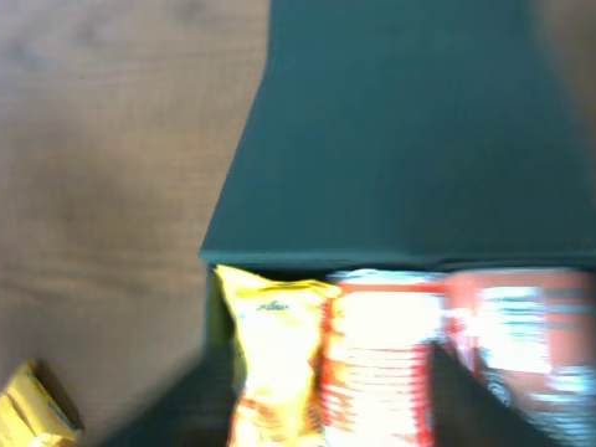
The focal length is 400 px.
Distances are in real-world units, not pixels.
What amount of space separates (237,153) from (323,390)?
15.1 centimetres

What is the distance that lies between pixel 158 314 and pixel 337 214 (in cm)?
18.2

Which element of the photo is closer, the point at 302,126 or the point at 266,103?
the point at 302,126

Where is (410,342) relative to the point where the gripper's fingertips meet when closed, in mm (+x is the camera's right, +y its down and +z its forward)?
(49, 23, 99)

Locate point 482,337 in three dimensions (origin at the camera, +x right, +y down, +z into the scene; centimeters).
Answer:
(8.6, 5.3, 18.3)

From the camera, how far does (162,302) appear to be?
314mm

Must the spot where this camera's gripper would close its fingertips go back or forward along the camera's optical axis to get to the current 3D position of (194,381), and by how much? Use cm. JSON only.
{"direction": "back", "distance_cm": 2.2}

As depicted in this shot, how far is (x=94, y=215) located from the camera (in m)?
0.349

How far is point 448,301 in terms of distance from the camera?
201 mm

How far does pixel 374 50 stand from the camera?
0.298 metres

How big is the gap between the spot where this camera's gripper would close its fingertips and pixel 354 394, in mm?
110

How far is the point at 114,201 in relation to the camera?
346 mm

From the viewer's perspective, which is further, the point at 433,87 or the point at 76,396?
the point at 76,396

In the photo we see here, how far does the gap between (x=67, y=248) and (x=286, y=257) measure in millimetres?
239

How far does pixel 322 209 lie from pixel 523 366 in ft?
0.386

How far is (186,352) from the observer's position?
0.299 metres

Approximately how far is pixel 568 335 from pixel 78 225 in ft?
1.177

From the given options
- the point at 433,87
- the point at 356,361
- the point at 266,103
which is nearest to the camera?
the point at 356,361

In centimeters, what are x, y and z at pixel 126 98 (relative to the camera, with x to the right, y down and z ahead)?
(-15.2, -11.1, 36.5)

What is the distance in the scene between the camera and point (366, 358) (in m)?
0.193

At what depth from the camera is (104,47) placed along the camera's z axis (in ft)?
1.266

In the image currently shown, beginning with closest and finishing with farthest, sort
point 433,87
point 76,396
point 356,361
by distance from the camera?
point 356,361 → point 433,87 → point 76,396

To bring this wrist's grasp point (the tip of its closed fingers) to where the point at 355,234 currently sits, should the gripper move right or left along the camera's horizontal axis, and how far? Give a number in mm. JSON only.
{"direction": "right", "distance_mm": 23}

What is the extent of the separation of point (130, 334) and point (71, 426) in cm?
7.9

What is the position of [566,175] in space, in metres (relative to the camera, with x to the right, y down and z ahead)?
(0.133, -0.024, 0.190)

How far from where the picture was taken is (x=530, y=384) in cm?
17.0

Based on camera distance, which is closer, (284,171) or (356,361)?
(356,361)
